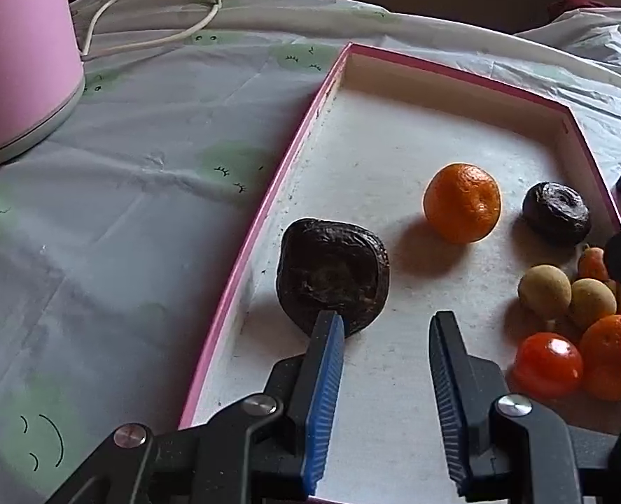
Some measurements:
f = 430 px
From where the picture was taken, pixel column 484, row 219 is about 7.7in away.
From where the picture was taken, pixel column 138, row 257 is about 7.9in away.
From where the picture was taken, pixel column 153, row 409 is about 6.1in away.
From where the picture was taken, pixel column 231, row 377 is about 6.4in away.
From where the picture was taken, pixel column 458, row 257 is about 8.3in away.
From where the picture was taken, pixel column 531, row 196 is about 8.7in away.
